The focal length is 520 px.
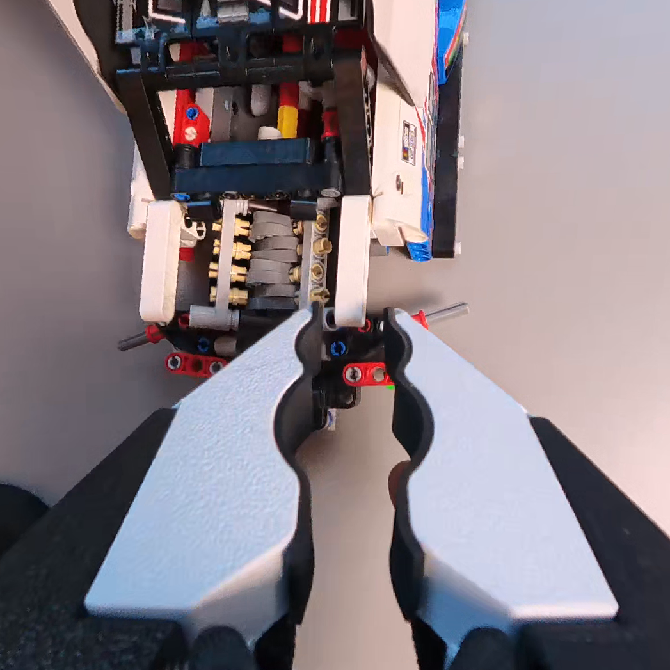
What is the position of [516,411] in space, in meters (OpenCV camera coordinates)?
(0.034, 0.014, 0.093)

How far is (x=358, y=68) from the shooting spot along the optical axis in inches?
5.47

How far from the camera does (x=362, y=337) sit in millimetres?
158

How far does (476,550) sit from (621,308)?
139 mm

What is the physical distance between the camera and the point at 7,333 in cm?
23.6

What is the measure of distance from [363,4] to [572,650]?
14.9 cm

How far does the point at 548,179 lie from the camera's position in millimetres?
187

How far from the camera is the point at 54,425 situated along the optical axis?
22.4 centimetres

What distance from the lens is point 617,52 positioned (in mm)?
186

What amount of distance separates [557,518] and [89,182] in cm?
23.3

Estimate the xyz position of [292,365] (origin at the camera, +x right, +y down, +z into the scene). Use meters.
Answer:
(-0.009, 0.007, 0.108)

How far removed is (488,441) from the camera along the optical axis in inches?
3.41

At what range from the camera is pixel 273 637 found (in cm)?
18.8

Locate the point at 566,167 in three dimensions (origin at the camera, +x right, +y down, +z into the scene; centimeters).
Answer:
(8.4, -6.0, 18.6)

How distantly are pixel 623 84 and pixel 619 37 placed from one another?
0.058 ft

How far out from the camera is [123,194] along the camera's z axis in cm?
23.0
